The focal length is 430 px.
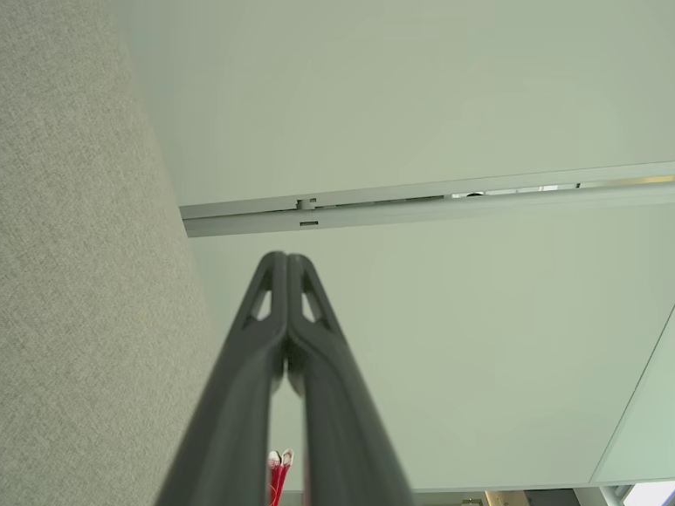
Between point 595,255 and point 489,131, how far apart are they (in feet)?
1.086

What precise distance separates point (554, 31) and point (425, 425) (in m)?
0.850

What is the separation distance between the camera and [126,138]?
0.926 feet

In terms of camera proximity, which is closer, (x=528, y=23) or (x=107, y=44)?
(x=107, y=44)

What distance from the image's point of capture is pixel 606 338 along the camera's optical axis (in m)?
0.953

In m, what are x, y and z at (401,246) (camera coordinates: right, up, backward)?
(0.111, 0.013, -0.794)

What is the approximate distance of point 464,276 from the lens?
832 mm

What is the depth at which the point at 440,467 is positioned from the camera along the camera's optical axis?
1158 millimetres

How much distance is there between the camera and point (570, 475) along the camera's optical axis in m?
1.204

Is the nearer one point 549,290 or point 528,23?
point 528,23

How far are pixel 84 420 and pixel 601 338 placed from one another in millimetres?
999

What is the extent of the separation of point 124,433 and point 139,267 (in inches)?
4.39

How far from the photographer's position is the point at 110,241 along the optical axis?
252 mm

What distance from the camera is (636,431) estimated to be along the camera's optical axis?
3.648 ft

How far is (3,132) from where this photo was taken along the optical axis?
0.166 meters

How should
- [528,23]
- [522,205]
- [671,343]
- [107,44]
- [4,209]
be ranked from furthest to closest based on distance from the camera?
[671,343], [522,205], [528,23], [107,44], [4,209]

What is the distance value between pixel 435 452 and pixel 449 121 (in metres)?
0.835

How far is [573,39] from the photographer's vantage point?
62.5cm

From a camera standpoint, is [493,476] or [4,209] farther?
[493,476]

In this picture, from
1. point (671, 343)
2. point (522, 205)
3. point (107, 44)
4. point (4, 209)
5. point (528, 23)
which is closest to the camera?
point (4, 209)

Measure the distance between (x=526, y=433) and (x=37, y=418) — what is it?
113.7 cm

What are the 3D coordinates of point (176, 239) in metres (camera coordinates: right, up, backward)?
(-0.147, 0.013, -0.373)

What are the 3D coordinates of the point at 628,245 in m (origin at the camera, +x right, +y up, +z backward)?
(0.515, 0.014, -0.835)
